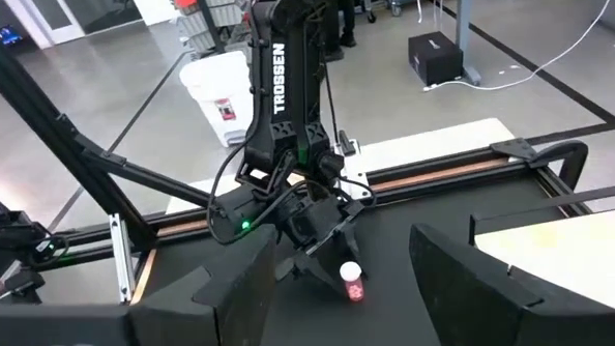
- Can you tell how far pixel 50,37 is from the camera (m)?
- 5.07 metres
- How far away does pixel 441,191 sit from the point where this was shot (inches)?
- 23 inches
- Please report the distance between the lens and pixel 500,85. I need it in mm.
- 2351 millimetres
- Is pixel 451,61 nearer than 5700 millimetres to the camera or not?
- Yes
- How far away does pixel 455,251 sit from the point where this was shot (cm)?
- 8 centimetres
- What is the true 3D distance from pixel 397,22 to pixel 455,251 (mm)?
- 4223 millimetres
